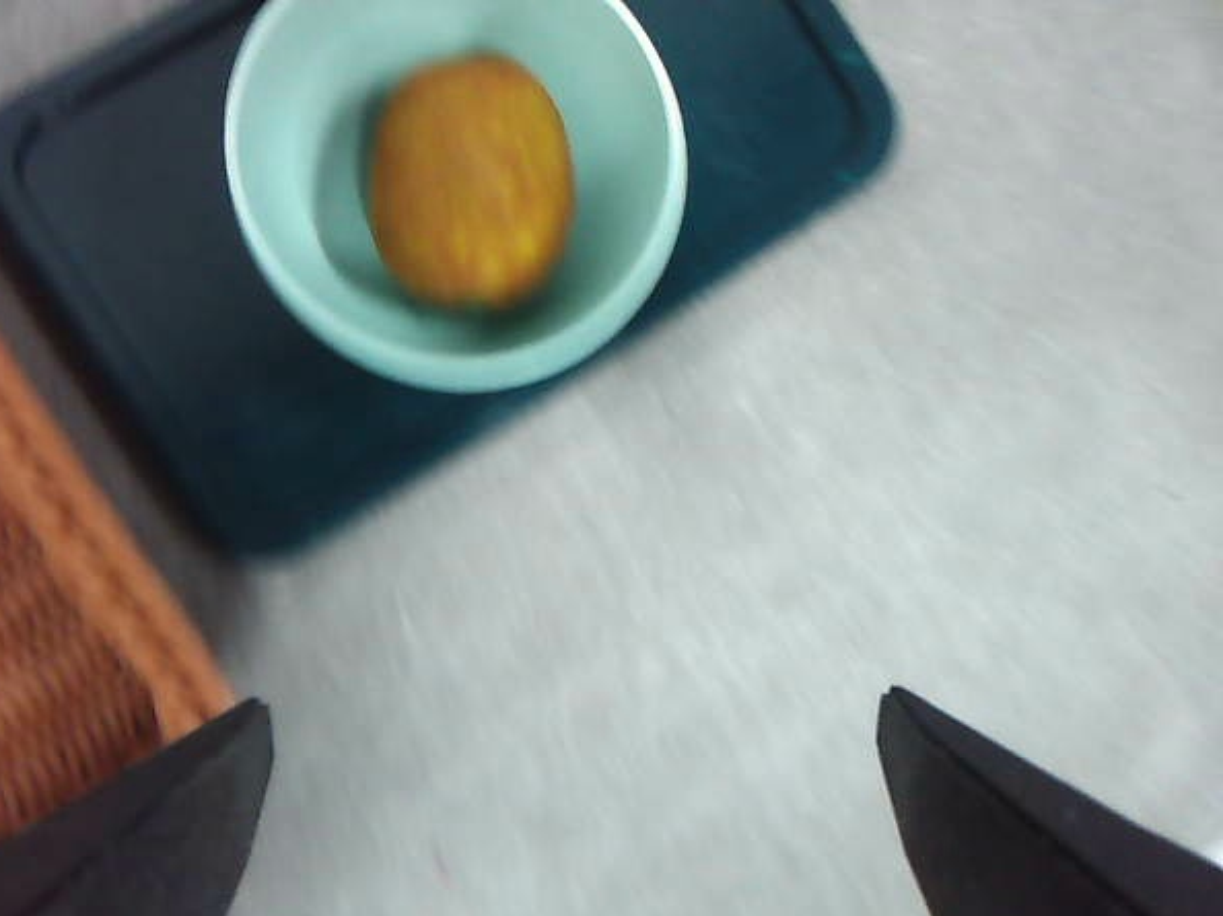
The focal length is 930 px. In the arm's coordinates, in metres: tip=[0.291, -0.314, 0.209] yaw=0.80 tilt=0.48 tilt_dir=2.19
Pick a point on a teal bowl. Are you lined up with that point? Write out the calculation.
Teal bowl: pixel (299, 124)
Spot straight below the gripper: (532, 651)
Offset right in the picture ≈ -0.069 m
Offset up in the picture ≈ 0.152 m
Picture right, in the arm's axes = (cos(yaw), sin(yaw)) = (cos(0.80), sin(0.80)) = (0.697, 0.717)
Picture up, in the arm's axes = (-sin(yaw), cos(yaw)) = (-0.717, 0.697)
Move = offset right × picture right + offset up × picture up = -0.069 × (0.697, 0.717) + 0.152 × (-0.717, 0.697) = (-0.157, 0.056) m
Target = tip + move = (0.291, -0.314) + (-0.157, 0.056) = (0.134, -0.258) m
Distance to move = √((-0.157)² + 0.056²) = 0.167 m
Lined up (within 0.02 m)? 0.167 ≥ 0.02, so no
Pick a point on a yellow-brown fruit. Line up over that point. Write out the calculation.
Yellow-brown fruit: pixel (472, 184)
Spot straight below the gripper: (532, 651)
Offset right in the picture ≈ -0.020 m
Offset up in the picture ≈ 0.133 m
Picture right, in the arm's axes = (cos(yaw), sin(yaw)) = (cos(0.80), sin(0.80)) = (0.697, 0.717)
Picture up, in the arm's axes = (-sin(yaw), cos(yaw)) = (-0.717, 0.697)
Move = offset right × picture right + offset up × picture up = -0.020 × (0.697, 0.717) + 0.133 × (-0.717, 0.697) = (-0.109, 0.078) m
Target = tip + move = (0.291, -0.314) + (-0.109, 0.078) = (0.182, -0.236) m
Distance to move = √((-0.109)² + 0.078²) = 0.134 m
Lined up already (within 0.02 m)? 0.134 ≥ 0.02, so no
